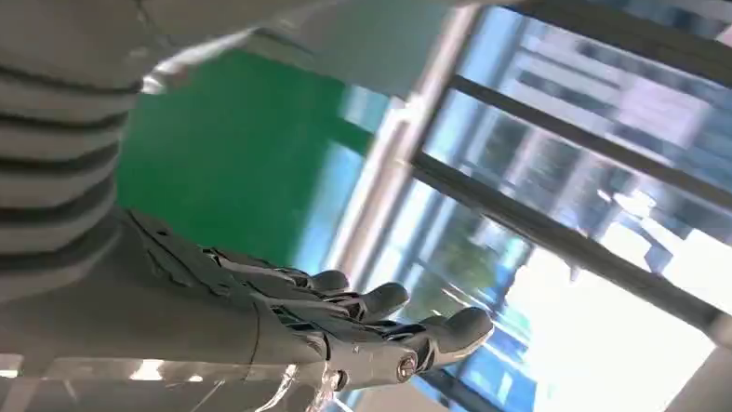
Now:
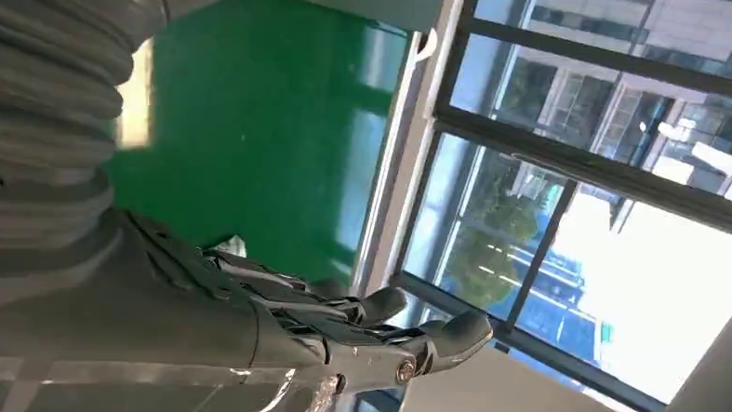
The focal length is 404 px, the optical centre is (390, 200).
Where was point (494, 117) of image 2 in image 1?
[466, 171]
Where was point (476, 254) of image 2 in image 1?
[432, 298]
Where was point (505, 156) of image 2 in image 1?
[471, 210]
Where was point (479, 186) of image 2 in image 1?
[444, 232]
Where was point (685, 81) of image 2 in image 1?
[644, 165]
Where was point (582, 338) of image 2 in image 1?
[523, 395]
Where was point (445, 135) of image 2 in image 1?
[416, 181]
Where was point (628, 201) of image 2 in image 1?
[579, 269]
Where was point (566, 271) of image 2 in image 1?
[516, 325]
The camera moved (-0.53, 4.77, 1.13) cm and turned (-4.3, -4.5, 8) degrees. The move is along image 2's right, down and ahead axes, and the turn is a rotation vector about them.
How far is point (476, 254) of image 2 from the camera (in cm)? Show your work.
In image 1: (432, 298)
Lens distortion: small
With the camera's turn undone = (432, 298) rotated by (4.3, 4.5, -8) degrees = (475, 259)
Parallax in y = 259 − 254 = 5 px, too small to triangulate
Depth ≈ 319.5 cm
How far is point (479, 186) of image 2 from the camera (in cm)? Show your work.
In image 1: (444, 232)
Lens distortion: small
With the camera's turn undone = (444, 232) rotated by (4.3, 4.5, -8) degrees = (478, 192)
Parallax in y = 192 − 186 = 6 px, too small to triangulate
Depth ≈ 303.8 cm
